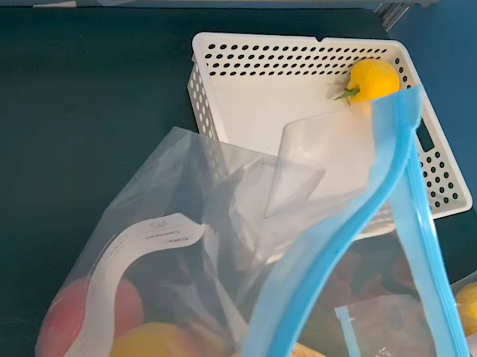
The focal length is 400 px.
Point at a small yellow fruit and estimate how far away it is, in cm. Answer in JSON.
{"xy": [373, 79], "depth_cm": 55.7}
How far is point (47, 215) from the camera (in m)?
0.385
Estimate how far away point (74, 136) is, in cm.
42.0
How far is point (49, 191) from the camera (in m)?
0.393
